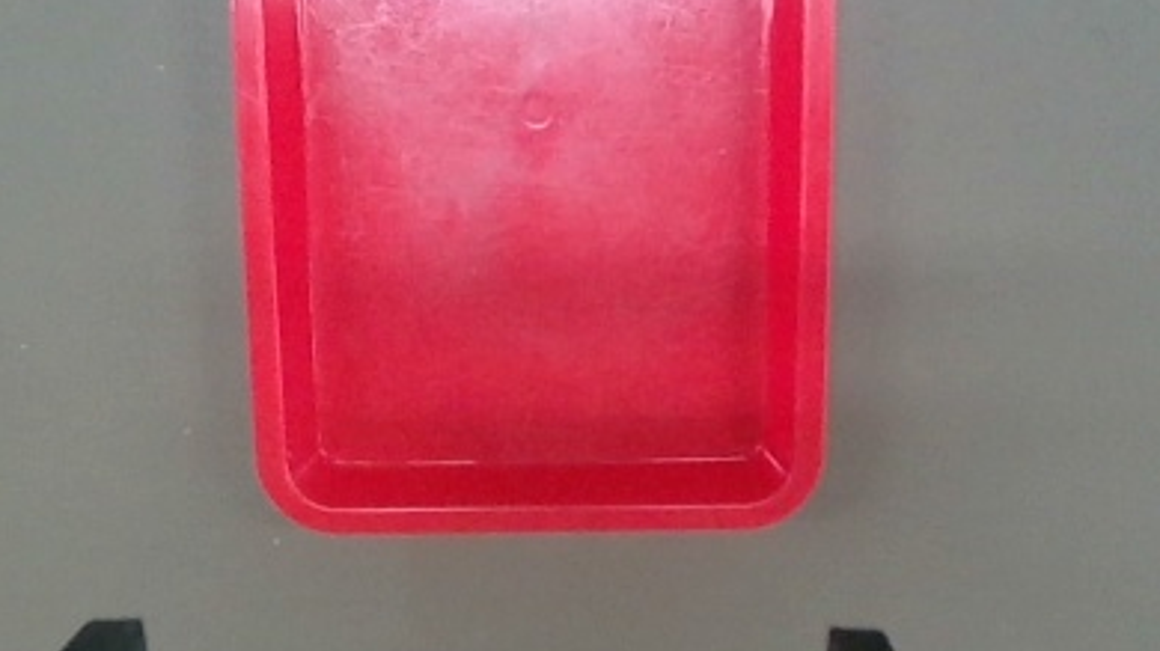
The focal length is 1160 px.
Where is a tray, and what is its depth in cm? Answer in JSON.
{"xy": [530, 22], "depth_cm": 53.8}
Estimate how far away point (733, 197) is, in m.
0.550
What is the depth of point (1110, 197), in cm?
54.9
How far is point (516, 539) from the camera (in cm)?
57.4
